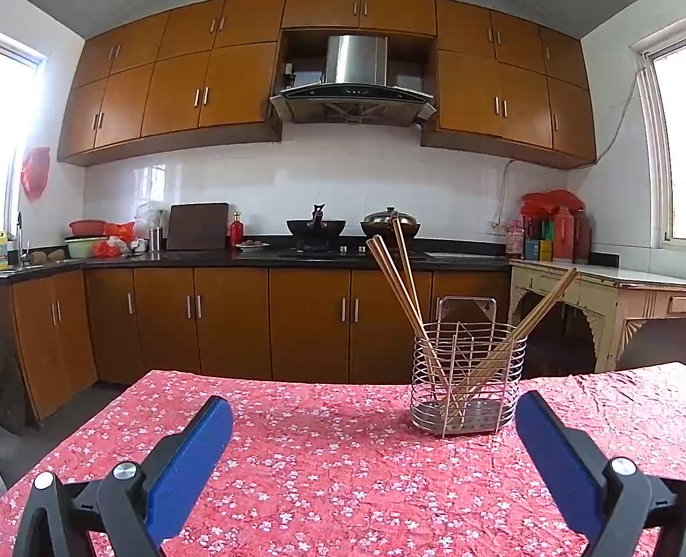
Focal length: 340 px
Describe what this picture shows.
A robot gripper reaches over a table with a floral cloth and a wire basket of chopsticks, in a kitchen with brown cabinets, a range hood and pans on the stove.
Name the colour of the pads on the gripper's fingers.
Blue
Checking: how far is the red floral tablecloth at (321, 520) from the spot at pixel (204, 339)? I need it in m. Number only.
1.48
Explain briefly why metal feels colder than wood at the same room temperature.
Metal conducts heat away from your skin faster than wood does.
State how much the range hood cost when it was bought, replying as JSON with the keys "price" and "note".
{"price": null, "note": "The price can't be told from the photo."}
